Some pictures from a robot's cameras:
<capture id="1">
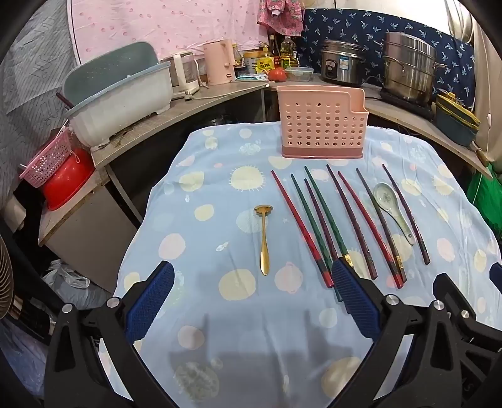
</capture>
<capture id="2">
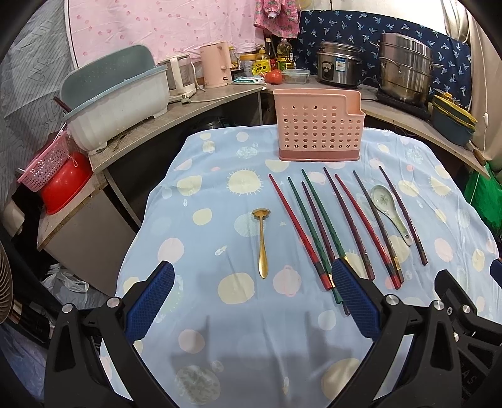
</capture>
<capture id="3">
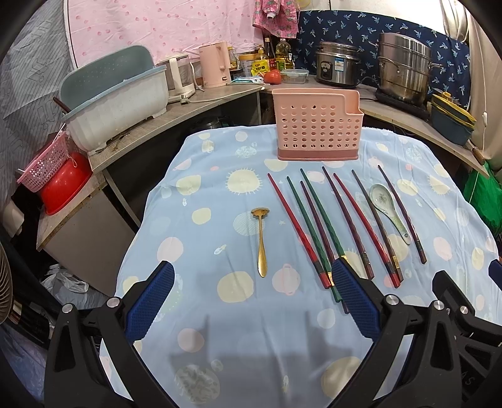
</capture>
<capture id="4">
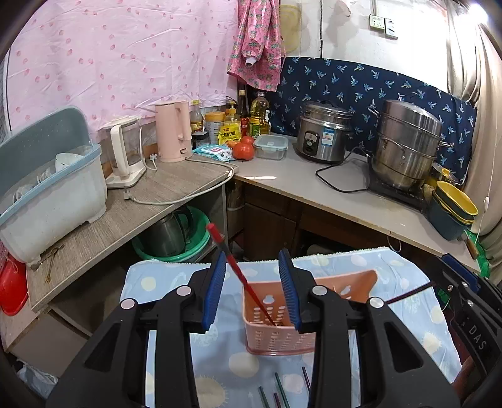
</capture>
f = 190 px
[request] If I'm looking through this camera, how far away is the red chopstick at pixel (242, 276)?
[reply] 8.2 inches
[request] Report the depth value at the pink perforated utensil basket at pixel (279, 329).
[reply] 6.9 inches
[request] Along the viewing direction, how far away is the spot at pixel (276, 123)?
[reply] 47.0 inches
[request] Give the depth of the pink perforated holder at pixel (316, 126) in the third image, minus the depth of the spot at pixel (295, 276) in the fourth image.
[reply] 9.9 inches
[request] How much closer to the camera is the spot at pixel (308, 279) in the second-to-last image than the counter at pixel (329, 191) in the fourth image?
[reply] 16.3 inches
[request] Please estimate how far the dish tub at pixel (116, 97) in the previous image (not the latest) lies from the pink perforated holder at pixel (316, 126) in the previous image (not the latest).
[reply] 22.7 inches
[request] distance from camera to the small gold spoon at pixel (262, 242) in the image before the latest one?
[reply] 10.3 inches
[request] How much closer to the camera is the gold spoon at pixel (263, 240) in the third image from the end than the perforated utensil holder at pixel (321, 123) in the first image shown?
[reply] 2.6 inches
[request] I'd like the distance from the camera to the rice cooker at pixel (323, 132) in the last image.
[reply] 28.8 inches
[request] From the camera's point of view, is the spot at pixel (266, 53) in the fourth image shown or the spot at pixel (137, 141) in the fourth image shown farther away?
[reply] The spot at pixel (266, 53) in the fourth image shown
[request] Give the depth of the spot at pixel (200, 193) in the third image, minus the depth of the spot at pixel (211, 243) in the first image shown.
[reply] 3.3 inches
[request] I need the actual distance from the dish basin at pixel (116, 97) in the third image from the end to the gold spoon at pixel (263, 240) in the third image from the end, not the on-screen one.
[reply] 23.4 inches
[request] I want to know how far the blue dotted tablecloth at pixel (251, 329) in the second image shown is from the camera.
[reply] 7.1 inches
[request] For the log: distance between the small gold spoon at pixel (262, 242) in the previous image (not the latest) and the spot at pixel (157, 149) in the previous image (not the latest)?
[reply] 32.1 inches
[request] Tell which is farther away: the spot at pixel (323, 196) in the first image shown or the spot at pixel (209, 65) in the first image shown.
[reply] The spot at pixel (209, 65) in the first image shown
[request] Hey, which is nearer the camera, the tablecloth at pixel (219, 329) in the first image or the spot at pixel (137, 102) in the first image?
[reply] The tablecloth at pixel (219, 329) in the first image
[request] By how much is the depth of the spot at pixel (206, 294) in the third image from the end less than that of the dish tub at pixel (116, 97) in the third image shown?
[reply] 8.1 inches
